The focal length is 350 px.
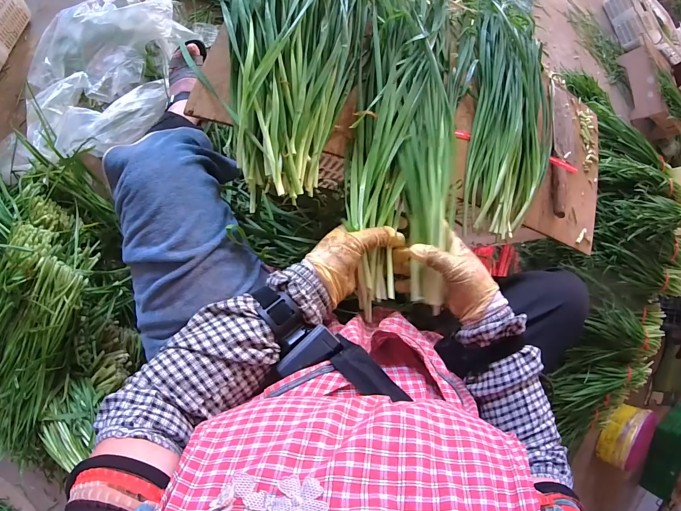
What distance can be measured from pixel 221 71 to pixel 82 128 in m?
0.412

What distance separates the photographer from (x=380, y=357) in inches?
14.64

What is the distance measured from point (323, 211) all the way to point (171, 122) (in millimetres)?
299

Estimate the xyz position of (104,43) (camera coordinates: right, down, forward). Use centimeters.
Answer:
(-66.5, -59.7, 66.9)

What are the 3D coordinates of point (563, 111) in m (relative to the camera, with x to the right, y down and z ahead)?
(0.461, -0.291, 0.559)

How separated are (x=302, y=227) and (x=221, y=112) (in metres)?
0.242

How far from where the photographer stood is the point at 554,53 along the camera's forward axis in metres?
1.142

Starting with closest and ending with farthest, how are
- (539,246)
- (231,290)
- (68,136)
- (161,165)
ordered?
1. (161,165)
2. (231,290)
3. (68,136)
4. (539,246)

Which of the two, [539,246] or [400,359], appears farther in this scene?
[539,246]

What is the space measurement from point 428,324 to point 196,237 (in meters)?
0.527

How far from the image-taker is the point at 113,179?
13.41 inches

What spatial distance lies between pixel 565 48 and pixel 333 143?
1.530 m

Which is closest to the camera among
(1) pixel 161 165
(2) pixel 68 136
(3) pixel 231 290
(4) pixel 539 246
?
(1) pixel 161 165

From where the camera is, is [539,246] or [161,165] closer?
[161,165]

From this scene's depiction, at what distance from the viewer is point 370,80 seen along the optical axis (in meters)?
0.438

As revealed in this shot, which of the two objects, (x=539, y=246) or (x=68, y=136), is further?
(x=539, y=246)

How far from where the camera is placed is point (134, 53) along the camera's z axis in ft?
2.127

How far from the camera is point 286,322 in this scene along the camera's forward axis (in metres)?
0.338

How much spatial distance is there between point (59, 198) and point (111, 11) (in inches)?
19.32

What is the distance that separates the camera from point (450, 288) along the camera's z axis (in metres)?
0.389

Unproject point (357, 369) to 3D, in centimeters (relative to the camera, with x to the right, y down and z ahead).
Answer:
(1.5, 10.3, 30.1)

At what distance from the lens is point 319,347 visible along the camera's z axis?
1.113 feet

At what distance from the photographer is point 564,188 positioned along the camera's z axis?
1.730 ft
